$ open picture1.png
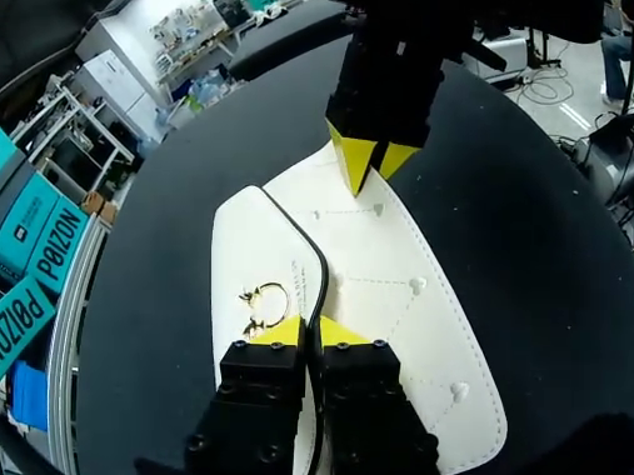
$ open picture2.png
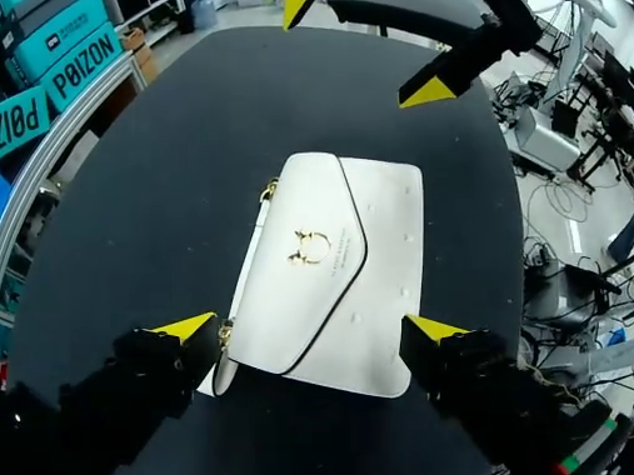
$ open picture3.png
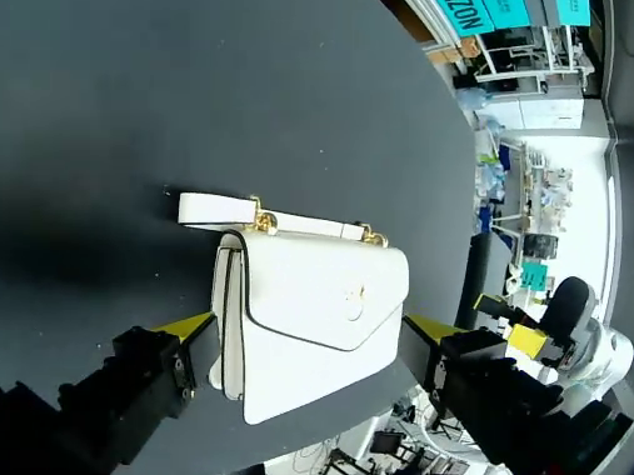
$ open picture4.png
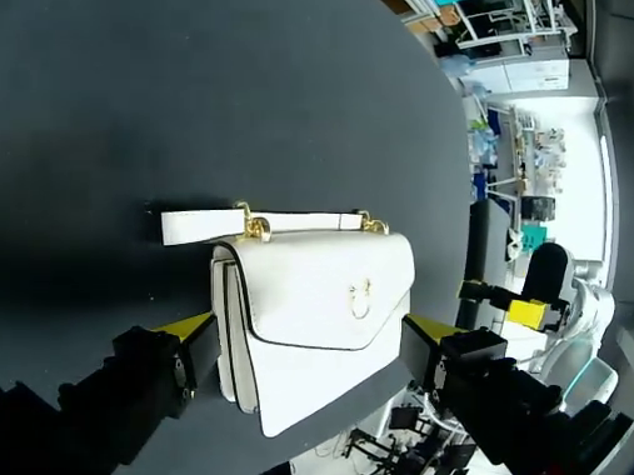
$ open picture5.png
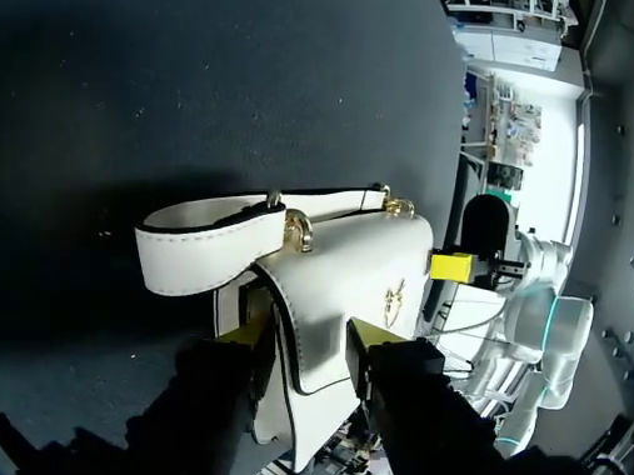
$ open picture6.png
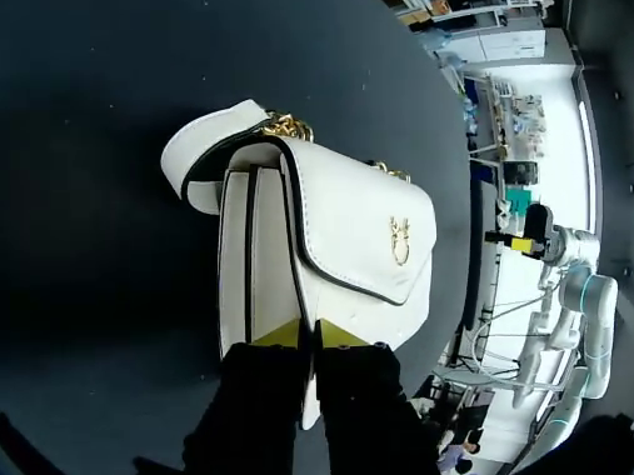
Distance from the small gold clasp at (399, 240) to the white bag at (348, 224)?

About 0.054 metres.

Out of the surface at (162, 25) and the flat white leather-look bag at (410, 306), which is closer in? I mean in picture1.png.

I'd say the flat white leather-look bag at (410, 306).

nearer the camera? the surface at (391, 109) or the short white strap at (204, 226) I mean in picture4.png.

Pretty sure it's the short white strap at (204, 226).

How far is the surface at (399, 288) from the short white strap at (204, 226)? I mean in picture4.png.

Straight line: 0.193 metres.

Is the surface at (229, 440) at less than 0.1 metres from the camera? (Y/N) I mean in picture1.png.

Y

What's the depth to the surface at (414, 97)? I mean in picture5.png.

Approximately 0.258 metres.

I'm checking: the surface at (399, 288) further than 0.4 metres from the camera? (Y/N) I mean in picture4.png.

N

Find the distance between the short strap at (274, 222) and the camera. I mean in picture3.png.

That's 0.186 metres.

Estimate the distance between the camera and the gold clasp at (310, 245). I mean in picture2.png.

0.202 metres.

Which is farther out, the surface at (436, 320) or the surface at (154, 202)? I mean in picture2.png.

The surface at (154, 202), I'd say.

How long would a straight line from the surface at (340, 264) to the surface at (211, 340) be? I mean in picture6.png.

About 0.089 metres, straight-line.

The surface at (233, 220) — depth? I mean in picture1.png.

It's roughly 0.181 metres from the lens.

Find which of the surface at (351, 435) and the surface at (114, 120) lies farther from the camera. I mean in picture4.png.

It's the surface at (351, 435).

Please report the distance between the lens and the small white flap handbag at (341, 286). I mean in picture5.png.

Close to 0.123 metres.

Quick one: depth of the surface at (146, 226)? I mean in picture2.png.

Estimated at 0.270 metres.

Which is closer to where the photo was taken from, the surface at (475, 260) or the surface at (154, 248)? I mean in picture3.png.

The surface at (154, 248) is nearer.

